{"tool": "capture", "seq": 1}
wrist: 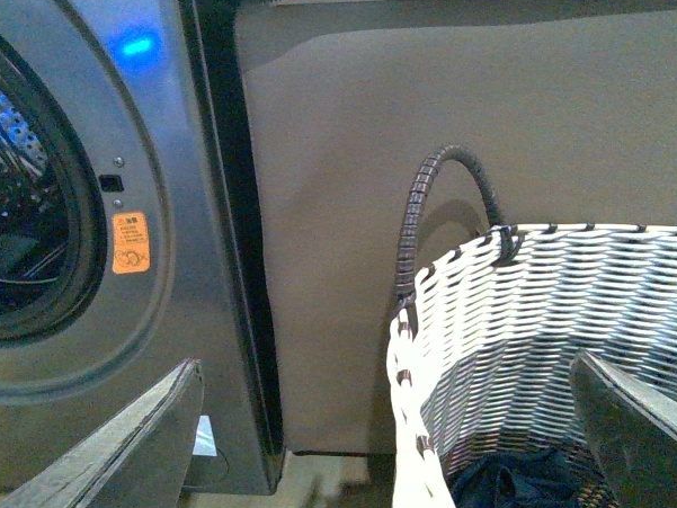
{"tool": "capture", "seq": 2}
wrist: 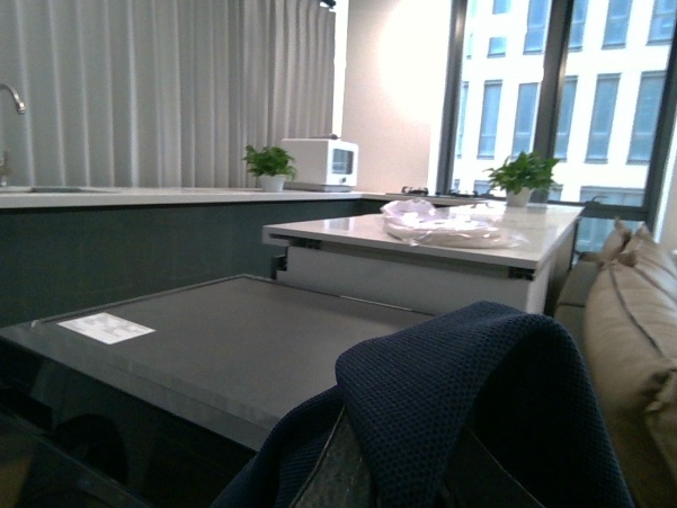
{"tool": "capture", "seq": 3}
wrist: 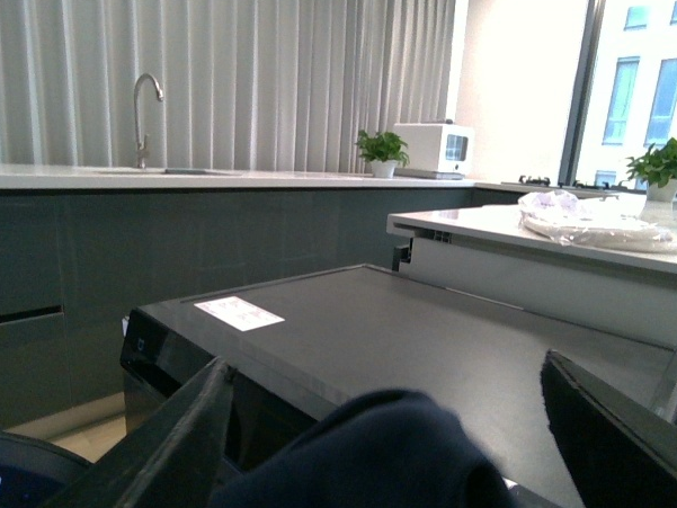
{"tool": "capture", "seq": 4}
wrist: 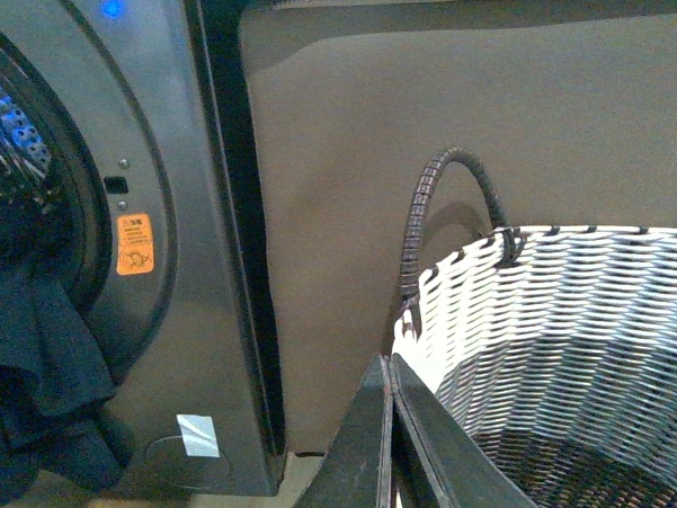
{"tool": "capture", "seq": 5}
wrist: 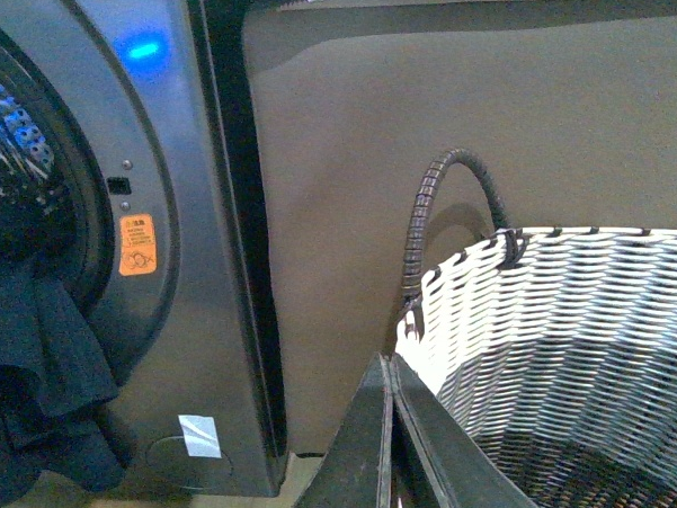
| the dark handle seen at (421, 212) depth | 274 millimetres |
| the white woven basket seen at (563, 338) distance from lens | 435 millimetres |
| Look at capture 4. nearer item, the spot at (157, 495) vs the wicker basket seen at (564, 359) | The wicker basket seen at (564, 359) |
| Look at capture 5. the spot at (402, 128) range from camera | 364 millimetres |
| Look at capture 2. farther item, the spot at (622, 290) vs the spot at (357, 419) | The spot at (622, 290) |
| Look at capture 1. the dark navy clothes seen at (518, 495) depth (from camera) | 484 millimetres |
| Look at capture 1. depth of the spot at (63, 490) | 62 millimetres |
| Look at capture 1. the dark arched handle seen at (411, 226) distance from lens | 274 millimetres |
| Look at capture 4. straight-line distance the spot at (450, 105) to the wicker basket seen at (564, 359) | 283 millimetres |
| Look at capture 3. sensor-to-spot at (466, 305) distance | 792 millimetres |
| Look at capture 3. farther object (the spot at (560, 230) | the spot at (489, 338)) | The spot at (560, 230) |
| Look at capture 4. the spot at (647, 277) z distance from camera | 398 millimetres |
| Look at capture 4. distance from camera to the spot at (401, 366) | 94 millimetres |
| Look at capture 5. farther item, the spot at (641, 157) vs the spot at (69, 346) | The spot at (69, 346) |
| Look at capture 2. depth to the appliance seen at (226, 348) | 615 millimetres |
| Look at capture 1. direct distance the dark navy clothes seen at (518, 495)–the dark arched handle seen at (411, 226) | 384 millimetres |
